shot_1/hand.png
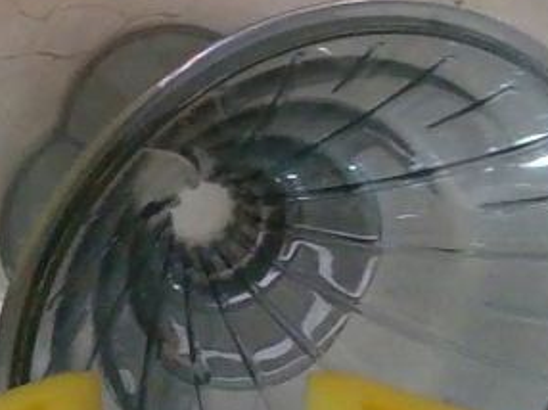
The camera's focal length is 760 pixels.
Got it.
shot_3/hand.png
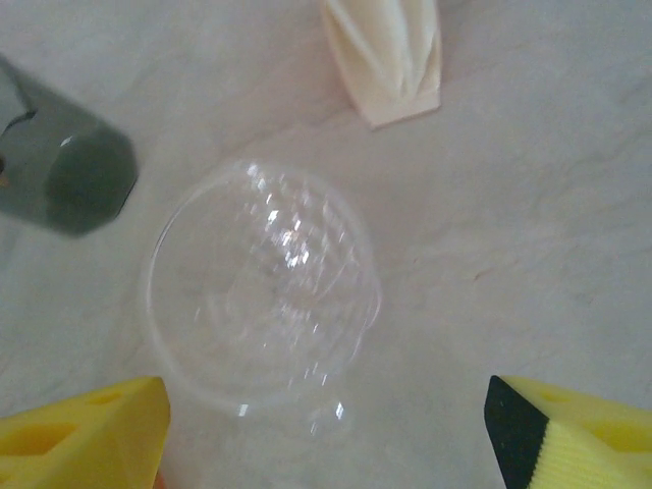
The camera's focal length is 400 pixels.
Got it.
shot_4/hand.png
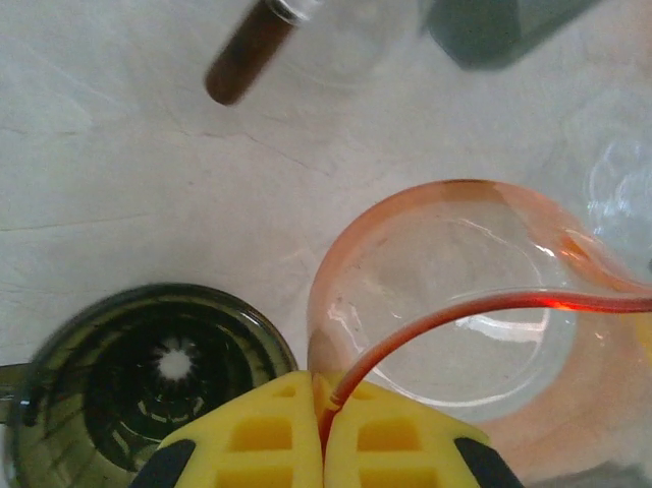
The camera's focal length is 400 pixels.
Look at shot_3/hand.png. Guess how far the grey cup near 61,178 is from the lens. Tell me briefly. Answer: That's 0.245 metres.
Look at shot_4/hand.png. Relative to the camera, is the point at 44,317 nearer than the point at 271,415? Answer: no
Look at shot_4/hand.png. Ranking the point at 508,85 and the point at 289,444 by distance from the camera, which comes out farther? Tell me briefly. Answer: The point at 508,85 sits farther back.
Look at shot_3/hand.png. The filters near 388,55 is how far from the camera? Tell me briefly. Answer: 0.228 metres.
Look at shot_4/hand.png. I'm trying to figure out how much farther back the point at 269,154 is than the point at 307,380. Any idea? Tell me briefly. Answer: It's 0.163 metres deeper.
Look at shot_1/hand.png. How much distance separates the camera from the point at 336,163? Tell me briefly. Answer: 0.155 metres from the camera.
